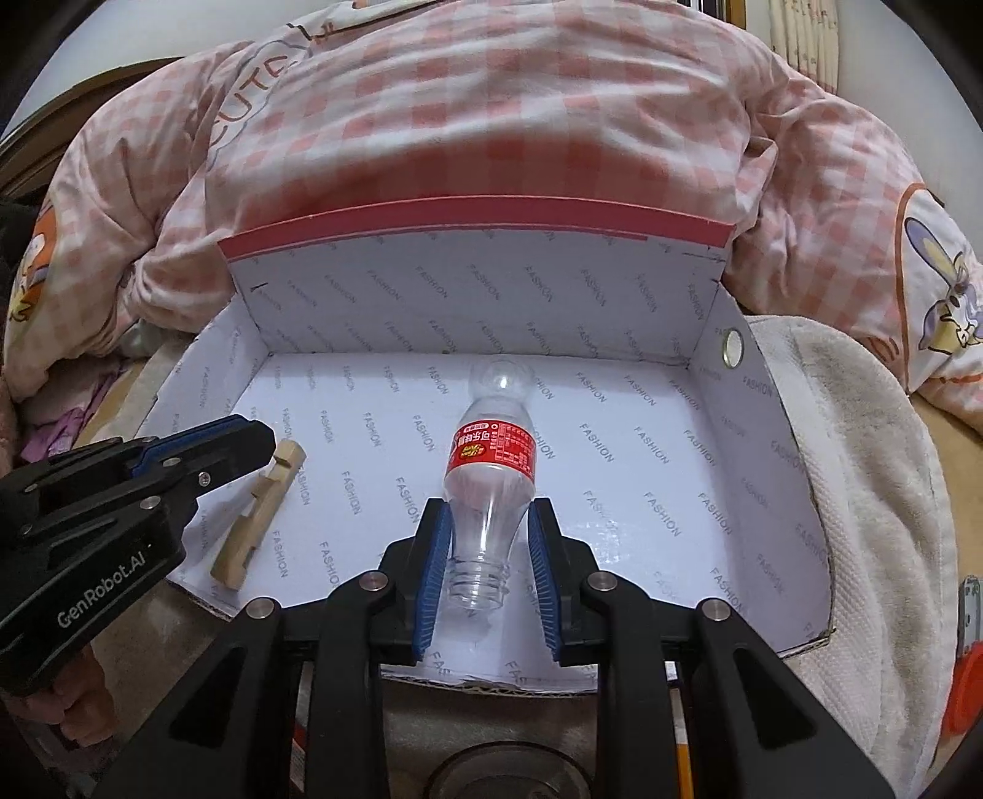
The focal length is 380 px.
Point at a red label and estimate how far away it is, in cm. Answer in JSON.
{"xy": [489, 439], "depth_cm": 12.2}
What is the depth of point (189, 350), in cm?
15.8
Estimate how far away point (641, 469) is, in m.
0.158
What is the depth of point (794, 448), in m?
0.102
